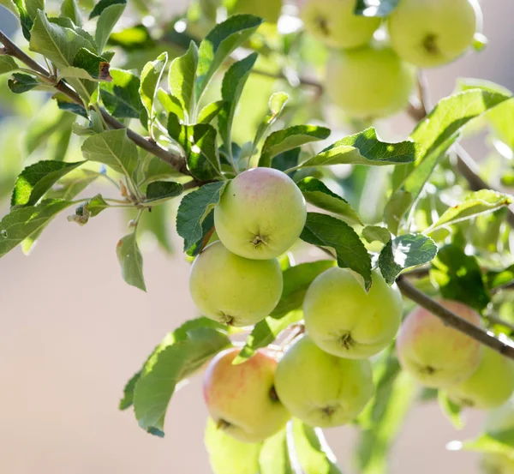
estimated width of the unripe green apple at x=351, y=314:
6.0 cm
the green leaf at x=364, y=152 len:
6.7 cm
